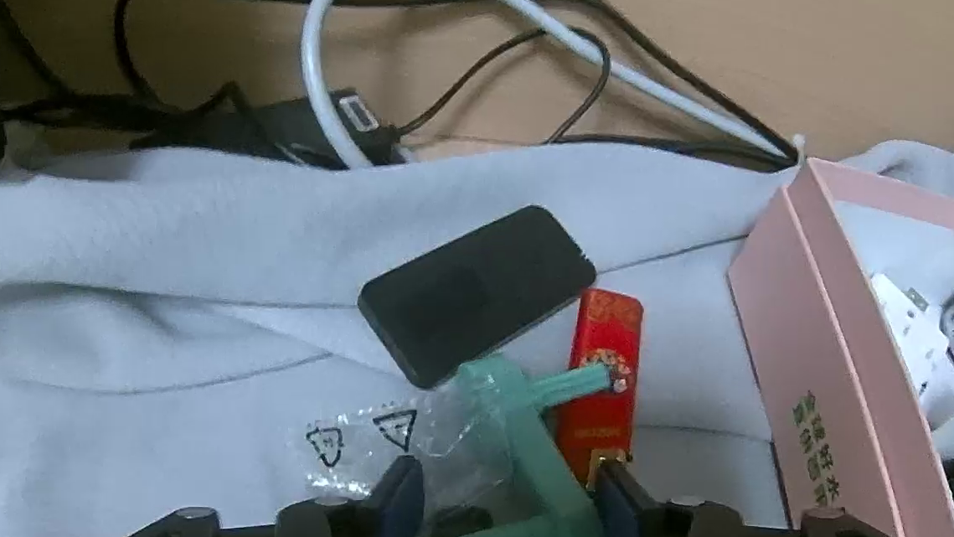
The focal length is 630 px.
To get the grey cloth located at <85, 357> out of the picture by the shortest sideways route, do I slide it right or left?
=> Left
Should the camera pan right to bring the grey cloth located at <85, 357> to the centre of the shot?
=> No
